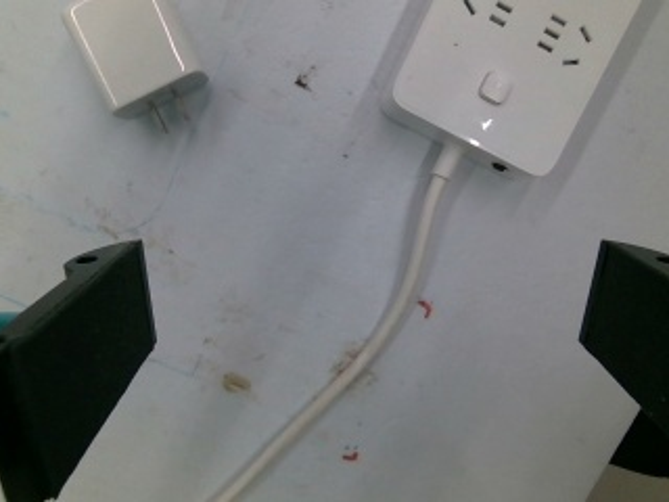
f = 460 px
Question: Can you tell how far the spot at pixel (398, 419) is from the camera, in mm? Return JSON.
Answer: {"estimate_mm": 261}

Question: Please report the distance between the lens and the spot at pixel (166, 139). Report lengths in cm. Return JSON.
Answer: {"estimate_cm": 23.1}

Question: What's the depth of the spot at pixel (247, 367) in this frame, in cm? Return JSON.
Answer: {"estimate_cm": 25.1}

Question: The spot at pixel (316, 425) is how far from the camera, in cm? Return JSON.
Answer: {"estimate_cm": 25.8}

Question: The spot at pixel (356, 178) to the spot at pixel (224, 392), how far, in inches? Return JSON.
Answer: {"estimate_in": 5.4}

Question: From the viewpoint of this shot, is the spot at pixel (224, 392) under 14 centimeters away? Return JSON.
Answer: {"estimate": false}

